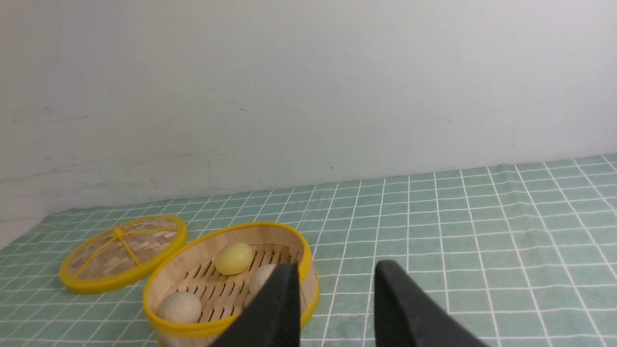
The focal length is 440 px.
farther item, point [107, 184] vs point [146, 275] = point [107, 184]
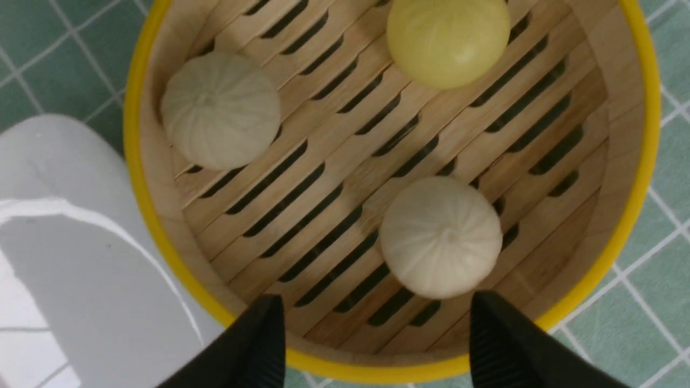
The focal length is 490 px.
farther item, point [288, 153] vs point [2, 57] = point [2, 57]
